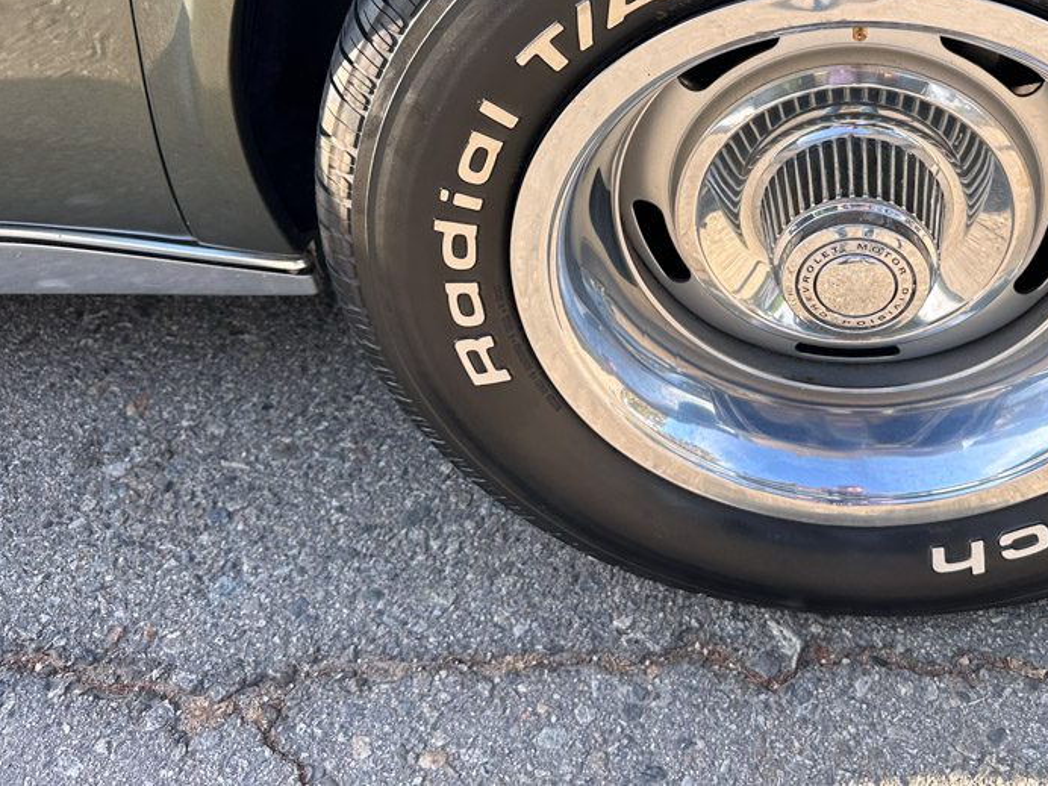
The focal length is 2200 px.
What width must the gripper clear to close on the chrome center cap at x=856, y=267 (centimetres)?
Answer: 9
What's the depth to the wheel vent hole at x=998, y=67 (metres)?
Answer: 1.32
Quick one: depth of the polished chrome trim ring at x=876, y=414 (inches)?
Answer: 56
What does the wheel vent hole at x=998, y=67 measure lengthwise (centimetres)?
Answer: 6
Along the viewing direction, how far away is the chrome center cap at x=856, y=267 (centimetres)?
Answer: 135
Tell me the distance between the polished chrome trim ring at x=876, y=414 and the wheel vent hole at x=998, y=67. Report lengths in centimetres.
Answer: 25
